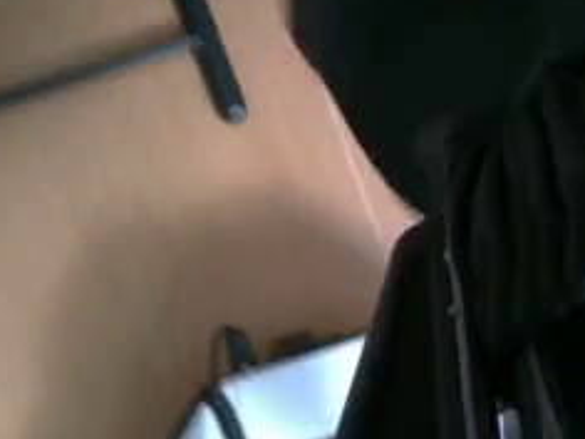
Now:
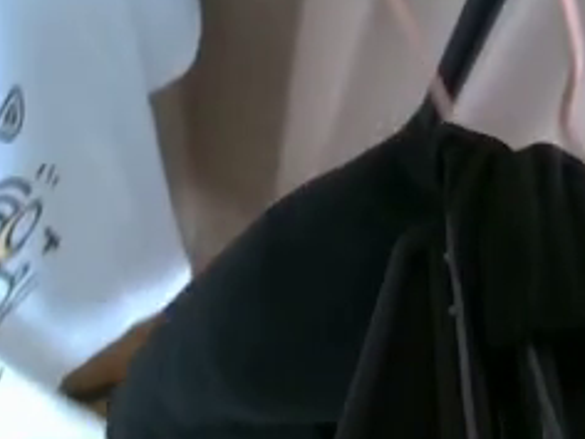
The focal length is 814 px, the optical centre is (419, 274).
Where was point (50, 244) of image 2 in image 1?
out of view
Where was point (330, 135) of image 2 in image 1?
out of view
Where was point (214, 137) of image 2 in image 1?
out of view
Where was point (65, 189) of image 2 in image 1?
out of view
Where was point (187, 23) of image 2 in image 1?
out of view
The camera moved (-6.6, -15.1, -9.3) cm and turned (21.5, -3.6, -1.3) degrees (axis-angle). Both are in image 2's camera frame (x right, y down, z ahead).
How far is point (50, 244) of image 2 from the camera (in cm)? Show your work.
Same point in image 1: out of view, so can't triangulate
Depth by eye: about 62.8 cm
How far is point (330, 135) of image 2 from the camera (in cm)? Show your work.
Same point in image 1: out of view, so can't triangulate
Depth by eye: about 107.1 cm
